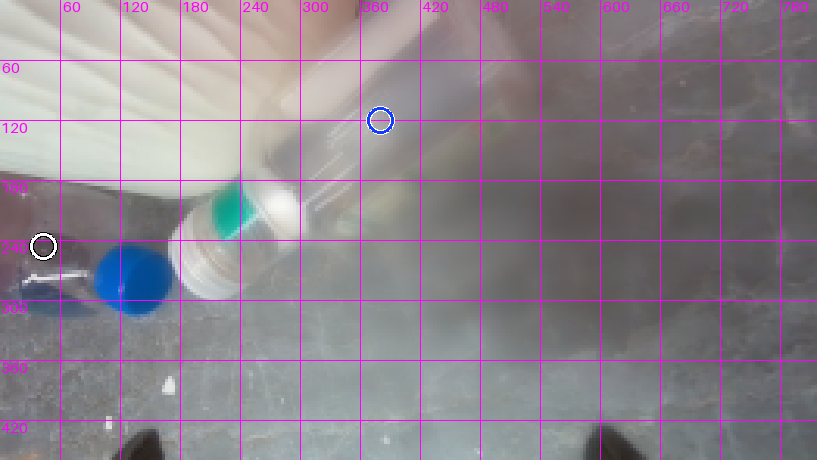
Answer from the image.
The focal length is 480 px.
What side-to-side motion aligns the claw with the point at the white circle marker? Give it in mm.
Left by 152 millimeters.

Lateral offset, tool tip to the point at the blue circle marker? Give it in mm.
Right by 7 millimeters.

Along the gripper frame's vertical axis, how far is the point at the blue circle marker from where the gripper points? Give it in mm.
Up by 33 millimeters.

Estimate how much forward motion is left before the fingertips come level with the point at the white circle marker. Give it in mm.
About 131 millimeters.

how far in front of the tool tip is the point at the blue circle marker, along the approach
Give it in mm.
About 95 millimeters.

